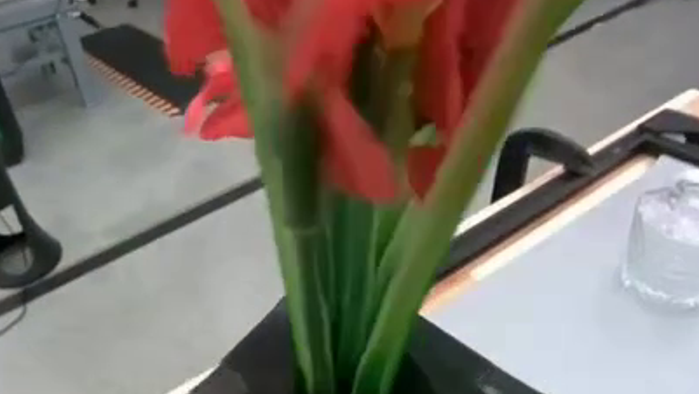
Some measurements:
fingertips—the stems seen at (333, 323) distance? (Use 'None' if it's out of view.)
1.2 inches
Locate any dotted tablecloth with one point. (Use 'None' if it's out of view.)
None
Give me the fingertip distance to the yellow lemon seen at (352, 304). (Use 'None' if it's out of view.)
None
